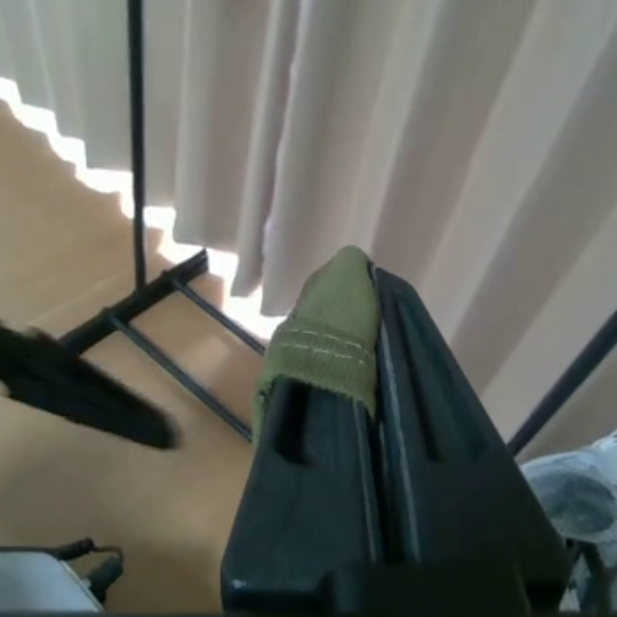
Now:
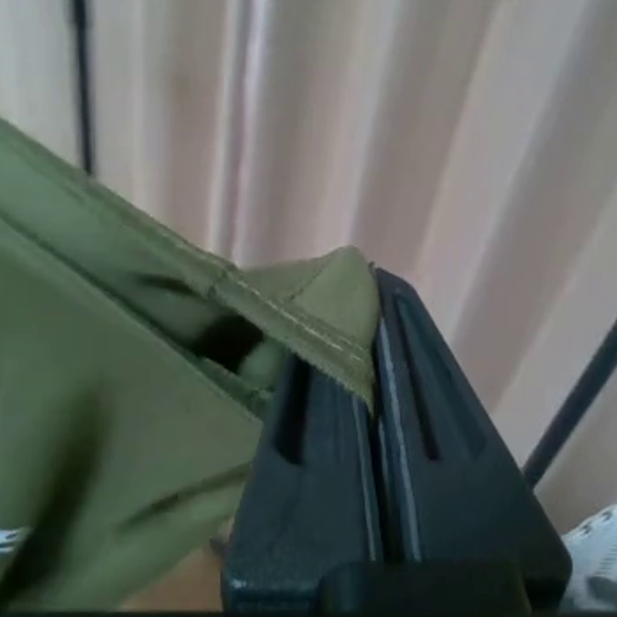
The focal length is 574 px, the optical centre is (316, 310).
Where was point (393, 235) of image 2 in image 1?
[450, 136]
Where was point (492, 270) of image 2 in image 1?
[549, 178]
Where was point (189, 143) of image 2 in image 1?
[242, 28]
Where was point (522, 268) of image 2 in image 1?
[582, 178]
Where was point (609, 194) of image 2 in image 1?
out of view
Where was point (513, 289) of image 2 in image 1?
[569, 200]
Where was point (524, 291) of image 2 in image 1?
[580, 202]
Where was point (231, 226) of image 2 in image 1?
[280, 120]
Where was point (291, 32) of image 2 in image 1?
out of view
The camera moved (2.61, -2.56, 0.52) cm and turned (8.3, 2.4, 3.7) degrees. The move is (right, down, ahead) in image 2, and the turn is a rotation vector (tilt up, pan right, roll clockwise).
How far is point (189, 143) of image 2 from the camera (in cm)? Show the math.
Same point in image 1: (242, 28)
Lens distortion: small
Corrected for the turn = (242, 28) rotated by (-8.3, -2.4, -3.7) degrees = (208, 129)
Disparity in x = 208 - 189 = 19 px
Pixels from centre = 208 - 316 = -108 px
Depth = (focal length · move right - pixels from centre · move ahead) / disparity = (574 · 2.61 - (-108) · 0.52) / 19 = (1498.14 - (-56.16)) / 19 = 1554.3 / 19 = 81.8 cm
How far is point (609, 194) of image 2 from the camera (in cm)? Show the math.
Same point in image 1: out of view, so can't triangulate
Depth by eye ≈ 60.6 cm
